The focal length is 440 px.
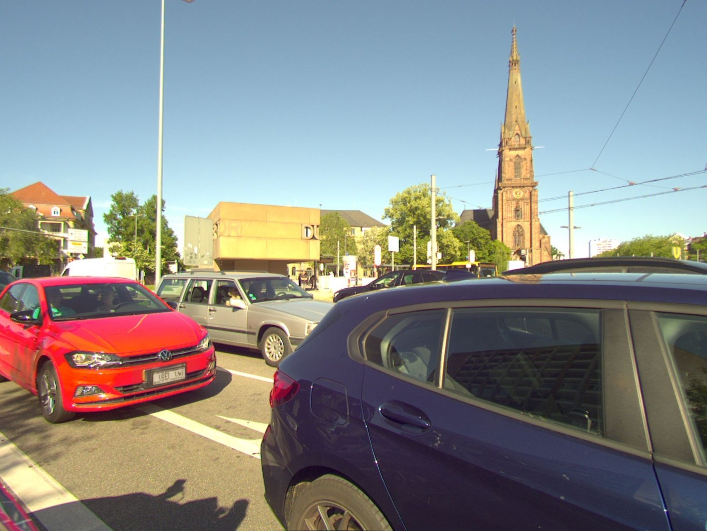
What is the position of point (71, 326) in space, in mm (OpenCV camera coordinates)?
(-2869, 604, 4384)

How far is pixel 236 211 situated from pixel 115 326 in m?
34.4

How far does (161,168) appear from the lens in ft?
52.9

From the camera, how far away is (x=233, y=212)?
123 ft

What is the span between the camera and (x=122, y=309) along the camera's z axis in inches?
239

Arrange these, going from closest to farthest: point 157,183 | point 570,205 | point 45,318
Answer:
point 45,318 < point 157,183 < point 570,205

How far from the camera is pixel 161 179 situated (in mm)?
16086

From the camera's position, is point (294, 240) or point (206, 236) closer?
point (206, 236)

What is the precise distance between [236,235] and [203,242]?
23.2m

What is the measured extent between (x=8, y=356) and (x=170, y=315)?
1.87m

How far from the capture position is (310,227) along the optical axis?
1599 inches

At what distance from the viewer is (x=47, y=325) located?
4.48 m

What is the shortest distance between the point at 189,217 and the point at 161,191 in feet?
8.49

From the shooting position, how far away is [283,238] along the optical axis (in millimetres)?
39369

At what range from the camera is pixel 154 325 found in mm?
4799

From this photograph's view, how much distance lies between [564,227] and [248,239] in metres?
24.6

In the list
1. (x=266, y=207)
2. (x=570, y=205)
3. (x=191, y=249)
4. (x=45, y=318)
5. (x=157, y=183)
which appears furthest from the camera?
(x=266, y=207)

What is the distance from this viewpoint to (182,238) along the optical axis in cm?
1420

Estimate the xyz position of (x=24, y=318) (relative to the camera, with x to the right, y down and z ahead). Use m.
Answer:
(-3.62, 0.56, 4.72)

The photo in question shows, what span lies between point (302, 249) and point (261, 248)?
3.81 metres

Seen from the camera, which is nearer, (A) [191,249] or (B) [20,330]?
(B) [20,330]

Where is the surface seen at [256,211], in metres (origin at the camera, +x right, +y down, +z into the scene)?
(-8.55, -4.61, 38.38)

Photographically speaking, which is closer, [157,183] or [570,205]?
[157,183]
